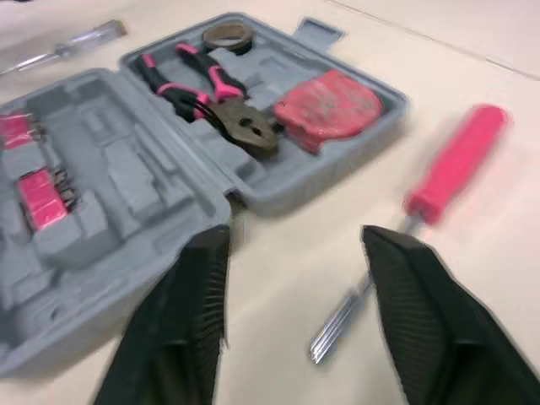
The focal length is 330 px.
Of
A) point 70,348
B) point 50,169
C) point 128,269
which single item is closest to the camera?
point 70,348

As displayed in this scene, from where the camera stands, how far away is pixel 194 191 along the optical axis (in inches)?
7.17

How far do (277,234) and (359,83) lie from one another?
0.381 feet

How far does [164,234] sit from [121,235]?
0.077 feet

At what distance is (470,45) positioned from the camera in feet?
0.857

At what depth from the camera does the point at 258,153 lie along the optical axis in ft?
0.652

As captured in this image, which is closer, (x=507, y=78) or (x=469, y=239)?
(x=469, y=239)

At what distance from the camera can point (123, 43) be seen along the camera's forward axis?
0.334 meters

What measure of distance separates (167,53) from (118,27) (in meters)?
0.118

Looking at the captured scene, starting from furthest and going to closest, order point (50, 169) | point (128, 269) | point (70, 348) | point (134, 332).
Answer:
point (50, 169) → point (128, 269) → point (70, 348) → point (134, 332)

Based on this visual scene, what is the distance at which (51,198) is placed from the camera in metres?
0.181

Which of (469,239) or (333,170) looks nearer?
(469,239)

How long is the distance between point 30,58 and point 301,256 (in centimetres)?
35.3

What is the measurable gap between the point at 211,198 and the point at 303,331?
79 millimetres

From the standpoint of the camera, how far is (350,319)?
13.9cm

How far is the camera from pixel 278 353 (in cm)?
13.4

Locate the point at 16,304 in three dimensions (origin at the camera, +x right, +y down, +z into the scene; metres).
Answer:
(-0.115, 0.049, 0.150)

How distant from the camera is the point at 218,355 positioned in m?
0.080

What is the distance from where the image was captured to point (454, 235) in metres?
0.158

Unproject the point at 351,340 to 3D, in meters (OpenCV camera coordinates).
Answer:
(0.033, 0.058, 0.134)

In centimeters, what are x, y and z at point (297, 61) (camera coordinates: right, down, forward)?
(2.1, -10.4, 25.6)

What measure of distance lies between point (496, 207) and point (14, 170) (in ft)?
0.884
